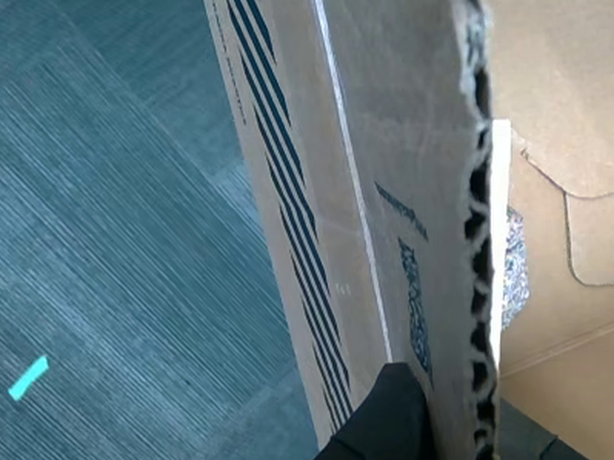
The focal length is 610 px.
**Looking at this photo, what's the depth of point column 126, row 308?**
306 millimetres

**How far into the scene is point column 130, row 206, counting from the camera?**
308 millimetres

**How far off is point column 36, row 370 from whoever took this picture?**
299 millimetres

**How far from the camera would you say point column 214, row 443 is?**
313 millimetres

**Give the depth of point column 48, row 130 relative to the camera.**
301 millimetres

